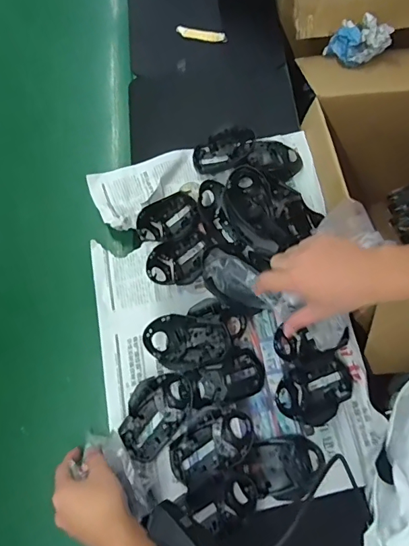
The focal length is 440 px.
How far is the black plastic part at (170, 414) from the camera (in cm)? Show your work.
Opposite edges: (186, 375), (130, 457)
True size ≈ 13.3 cm
Size in the image = √((186 − 130)² + (457 − 375)²) = 99 px
Depth = focal length × true size ÷ size in the image = 440 × 13.3 ÷ 99 = 59.1 cm
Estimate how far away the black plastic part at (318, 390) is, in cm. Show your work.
Opposite edges: (275, 390), (353, 390)
True size ≈ 10.6 cm
Size in the image = 353 − 275 = 78 px
Depth = focal length × true size ÷ size in the image = 440 × 10.6 ÷ 78 = 59.8 cm
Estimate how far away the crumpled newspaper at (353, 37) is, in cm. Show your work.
Opposite edges: (375, 16), (343, 66)
True size ≈ 11.0 cm
Size in the image = √((375 − 343)² + (66 − 16)²) = 59 px
Depth = focal length × true size ÷ size in the image = 440 × 11.0 ÷ 59 = 82.0 cm
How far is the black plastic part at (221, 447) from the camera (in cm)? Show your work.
Opposite edges: (169, 462), (253, 422)
True size ≈ 12.2 cm
Size in the image = √((253 − 169)² + (462 − 422)²) = 93 px
Depth = focal length × true size ÷ size in the image = 440 × 12.2 ÷ 93 = 57.7 cm
